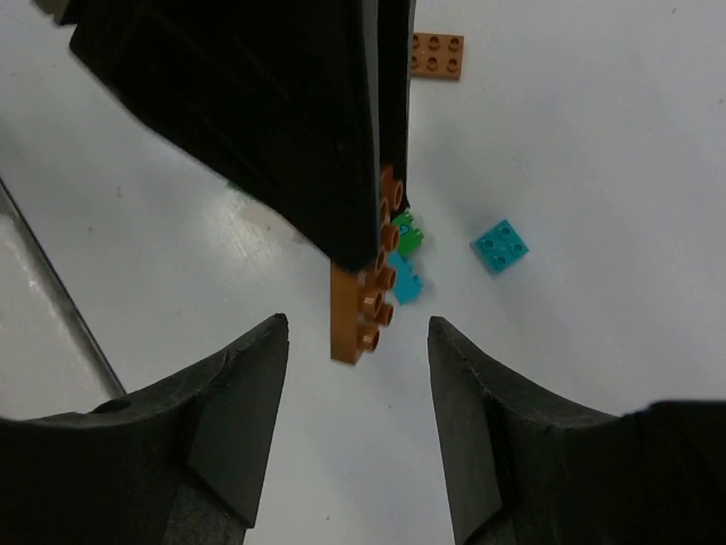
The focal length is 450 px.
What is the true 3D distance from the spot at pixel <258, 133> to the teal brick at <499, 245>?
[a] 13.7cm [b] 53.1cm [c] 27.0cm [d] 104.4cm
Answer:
c
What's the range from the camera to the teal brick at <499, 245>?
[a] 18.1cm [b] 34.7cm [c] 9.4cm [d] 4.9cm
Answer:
b
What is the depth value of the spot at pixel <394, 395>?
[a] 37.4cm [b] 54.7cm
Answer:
a
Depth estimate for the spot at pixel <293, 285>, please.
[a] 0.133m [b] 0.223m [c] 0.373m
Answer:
c
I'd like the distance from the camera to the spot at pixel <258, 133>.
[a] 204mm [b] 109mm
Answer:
b
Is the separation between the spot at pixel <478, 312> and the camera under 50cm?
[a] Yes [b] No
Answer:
a
